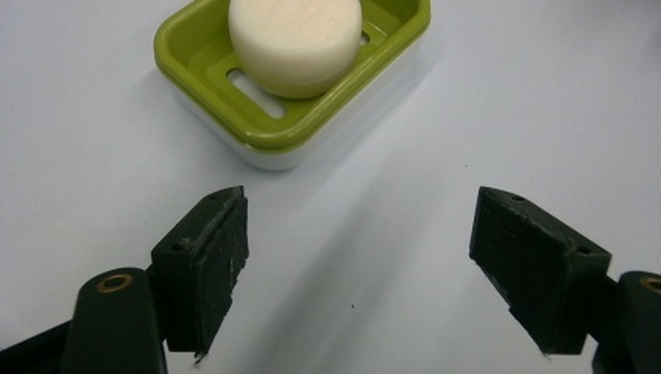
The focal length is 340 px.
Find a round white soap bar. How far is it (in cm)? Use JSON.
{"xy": [295, 35], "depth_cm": 15.2}
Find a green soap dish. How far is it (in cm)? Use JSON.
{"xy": [272, 137], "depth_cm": 14.6}
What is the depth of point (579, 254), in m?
0.07
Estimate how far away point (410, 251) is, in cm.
17.2
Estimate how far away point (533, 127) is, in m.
0.20
